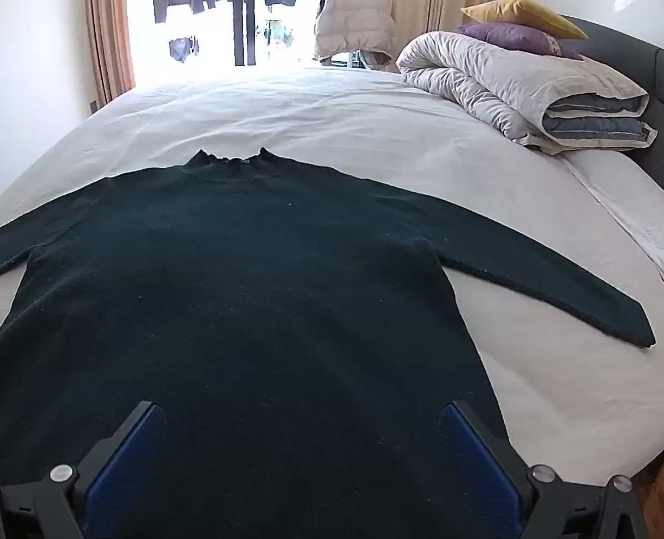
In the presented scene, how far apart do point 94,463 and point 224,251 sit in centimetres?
24.7

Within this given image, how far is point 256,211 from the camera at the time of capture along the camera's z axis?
35.3 cm

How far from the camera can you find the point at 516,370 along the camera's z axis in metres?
0.26

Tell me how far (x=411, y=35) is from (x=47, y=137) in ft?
7.74

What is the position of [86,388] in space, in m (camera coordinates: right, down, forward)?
(-0.175, 0.081, 0.179)

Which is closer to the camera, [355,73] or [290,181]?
[290,181]

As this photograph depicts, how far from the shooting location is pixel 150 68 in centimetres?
251.4

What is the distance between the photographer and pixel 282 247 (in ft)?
1.01

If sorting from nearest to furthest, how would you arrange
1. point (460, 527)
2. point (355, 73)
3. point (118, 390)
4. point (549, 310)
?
point (460, 527)
point (118, 390)
point (549, 310)
point (355, 73)

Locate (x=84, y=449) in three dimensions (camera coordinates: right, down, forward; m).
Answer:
(-0.159, 0.112, 0.147)

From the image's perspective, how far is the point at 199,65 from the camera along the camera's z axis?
287.0 centimetres

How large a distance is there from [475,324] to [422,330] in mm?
81

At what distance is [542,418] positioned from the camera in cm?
22.5

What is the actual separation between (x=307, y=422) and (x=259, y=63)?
2778 millimetres

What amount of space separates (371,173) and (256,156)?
173mm

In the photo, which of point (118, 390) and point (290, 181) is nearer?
point (118, 390)

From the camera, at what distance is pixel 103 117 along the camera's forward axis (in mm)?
707

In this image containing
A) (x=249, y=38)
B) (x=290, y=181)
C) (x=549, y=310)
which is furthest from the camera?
(x=249, y=38)

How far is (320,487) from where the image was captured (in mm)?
159

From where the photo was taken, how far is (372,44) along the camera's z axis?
1747 millimetres

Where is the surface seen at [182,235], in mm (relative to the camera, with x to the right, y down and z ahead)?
(-147, -36, 309)

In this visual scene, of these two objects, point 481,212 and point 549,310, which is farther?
point 481,212

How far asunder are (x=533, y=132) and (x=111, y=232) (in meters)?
1.01
